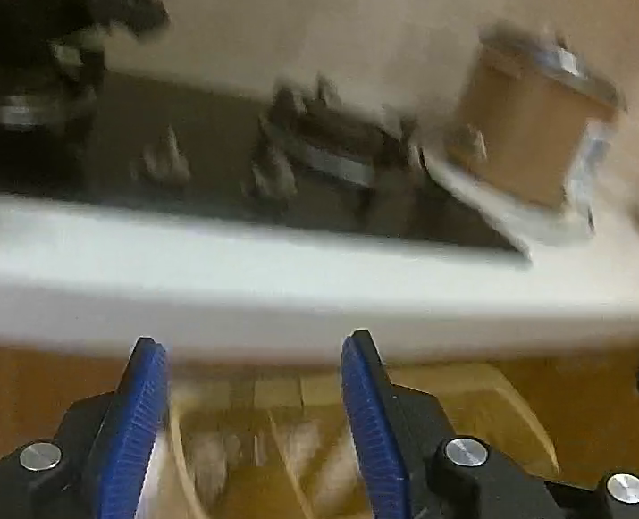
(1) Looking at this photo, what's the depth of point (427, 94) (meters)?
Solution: 1.05 m
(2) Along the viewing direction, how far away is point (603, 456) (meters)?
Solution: 0.87 m
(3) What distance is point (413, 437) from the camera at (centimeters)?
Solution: 9 cm
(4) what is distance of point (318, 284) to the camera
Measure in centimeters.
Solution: 40 cm
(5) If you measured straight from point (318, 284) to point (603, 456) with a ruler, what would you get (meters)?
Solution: 0.79 m
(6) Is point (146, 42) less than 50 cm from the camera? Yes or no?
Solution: No
